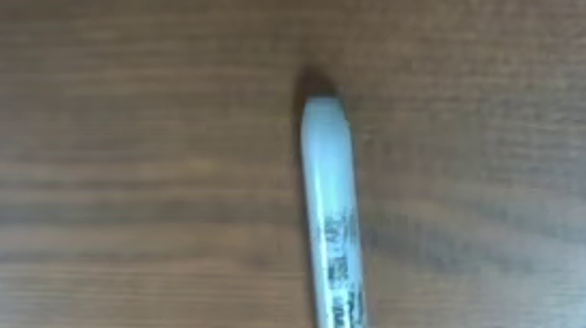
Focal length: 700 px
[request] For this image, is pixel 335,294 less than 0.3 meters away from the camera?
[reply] Yes.
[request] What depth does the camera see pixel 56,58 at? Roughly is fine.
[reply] About 0.16 meters.
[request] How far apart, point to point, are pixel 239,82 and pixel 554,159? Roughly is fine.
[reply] About 0.07 meters.
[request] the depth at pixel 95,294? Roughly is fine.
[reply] About 0.18 meters.
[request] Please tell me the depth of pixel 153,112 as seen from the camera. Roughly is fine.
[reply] About 0.16 meters.
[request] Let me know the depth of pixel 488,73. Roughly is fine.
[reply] About 0.15 meters.
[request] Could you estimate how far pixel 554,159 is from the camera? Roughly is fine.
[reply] About 0.15 meters.
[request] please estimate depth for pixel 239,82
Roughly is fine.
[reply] About 0.16 meters.
